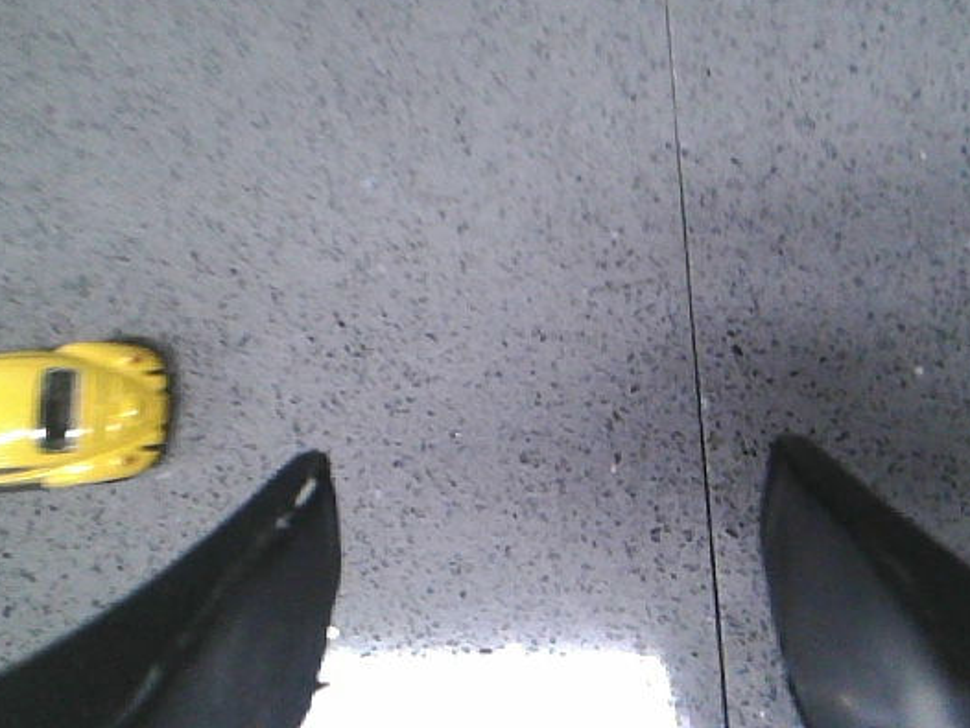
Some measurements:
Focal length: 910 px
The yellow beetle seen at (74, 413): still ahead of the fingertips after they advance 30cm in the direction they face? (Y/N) N.
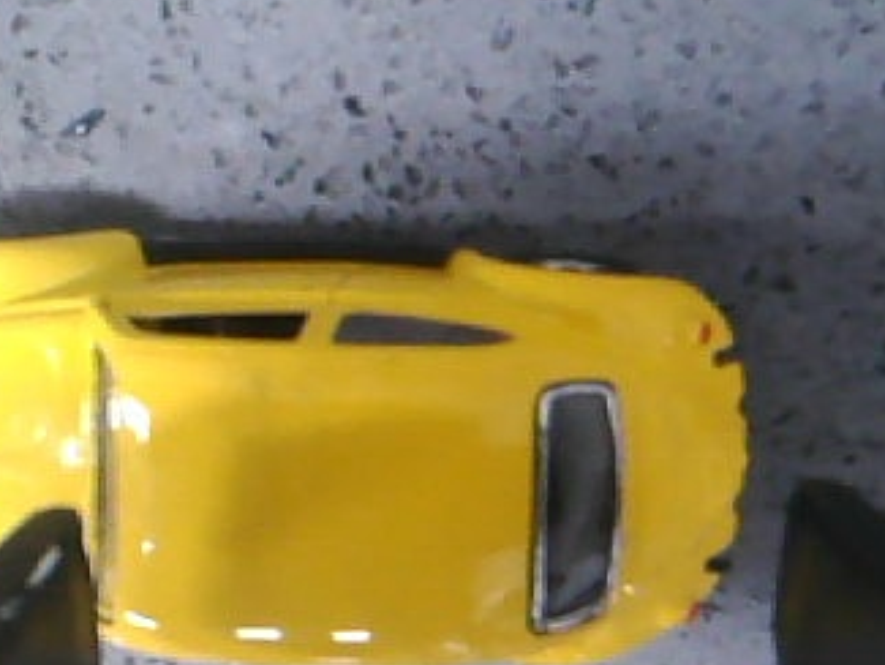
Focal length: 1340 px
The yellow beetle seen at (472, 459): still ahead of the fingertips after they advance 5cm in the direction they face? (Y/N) N.
